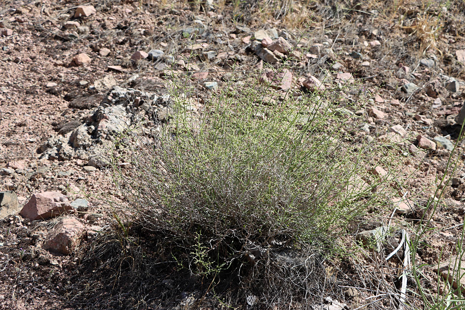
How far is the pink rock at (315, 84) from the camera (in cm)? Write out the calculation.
Endpoints: (307, 77), (322, 91)
Actual span ≈ 20.1 cm
Apparent span = √((322 - 307)² + (91 - 77)²) = 21 px
Focal length ≈ 360 px
Distance from the camera = focal length × actual span / apparent span = 360 × 20.1 / 21 = 344.6 cm
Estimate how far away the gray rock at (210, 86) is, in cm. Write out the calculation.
Endpoints: (203, 85), (217, 86)
Actual span ≈ 13.9 cm
Apparent span = √((217 - 203)² + (86 - 85)²) = 14 px
Distance from the camera = focal length × actual span / apparent span = 360 × 13.9 / 14 = 357.4 cm
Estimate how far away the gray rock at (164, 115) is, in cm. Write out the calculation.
Endpoints: (154, 112), (172, 112)
Actual span ≈ 16.0 cm
Apparent span = 172 - 154 = 18 px
Distance from the camera = focal length × actual span / apparent span = 360 × 16.0 / 18 = 320.0 cm
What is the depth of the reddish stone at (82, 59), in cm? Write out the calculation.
Endpoints: (71, 63), (91, 59)
Actual span ≈ 23.1 cm
Apparent span = √((91 - 71)² + (63 - 59)²) = 20 px
Distance from the camera = focal length × actual span / apparent span = 360 × 23.1 / 20 = 415.8 cm
